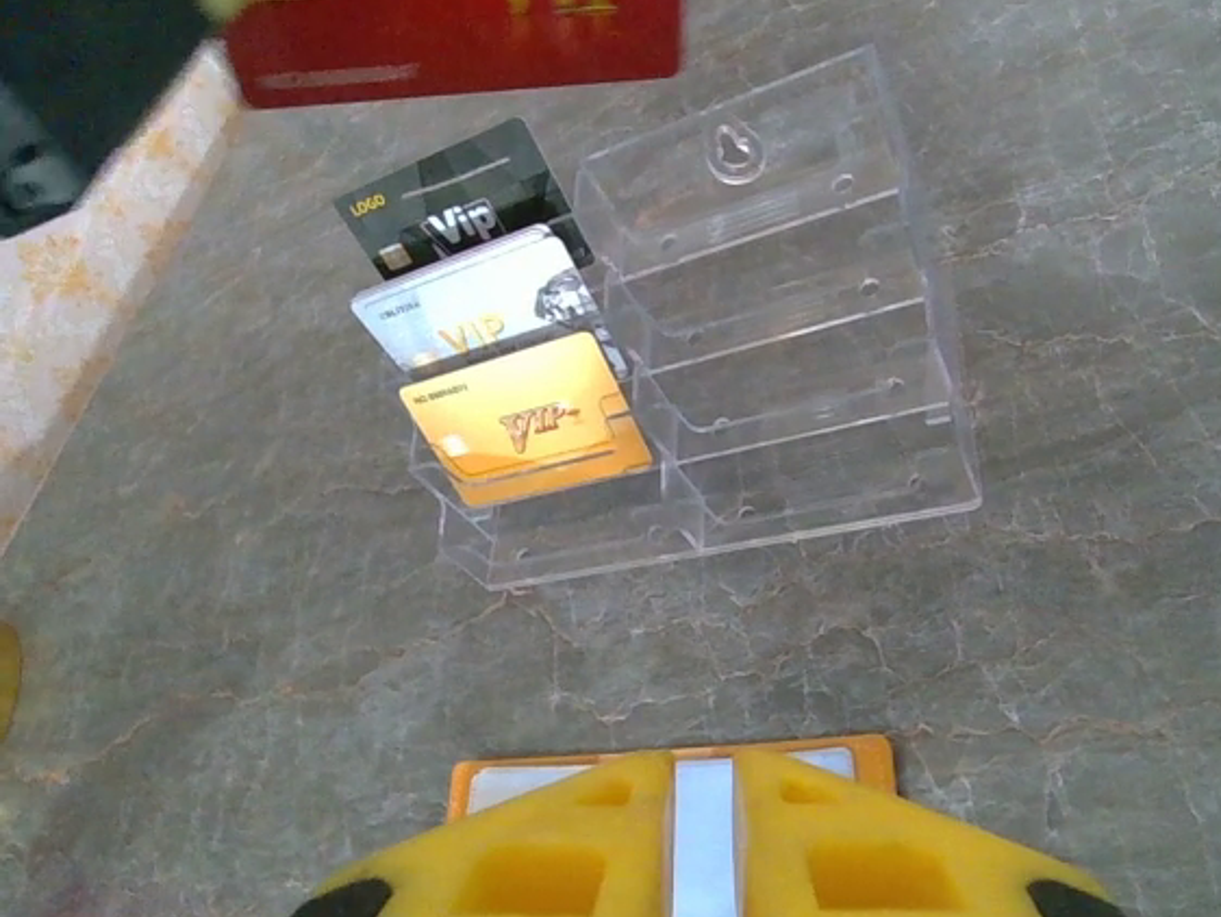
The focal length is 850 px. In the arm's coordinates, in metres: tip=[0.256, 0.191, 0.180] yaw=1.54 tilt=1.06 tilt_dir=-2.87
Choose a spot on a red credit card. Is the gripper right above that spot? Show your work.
Red credit card: at (335, 27)
Where the gripper would land: (1004, 890)
Error right in the picture ≈ -0.052 m
Error up in the picture ≈ 0.124 m
Picture right, in the arm's axes = (cos(yaw), sin(yaw)) = (cos(1.54), sin(1.54)) = (0.031, 1.000)
Picture up, in the arm's axes = (-sin(yaw), cos(yaw)) = (-1.000, 0.031)
Move = error right × picture right + error up × picture up = -0.052 × (0.031, 1.000) + 0.124 × (-1.000, 0.031) = (-0.126, -0.048) m
Target = tip + move = (0.256, 0.191) + (-0.126, -0.048) = (0.130, 0.143) m
Length of the move = √((-0.126)² + (-0.048)²) = 0.135 m
Lined up (within 0.02 m)? 0.135 ≥ 0.02, so no
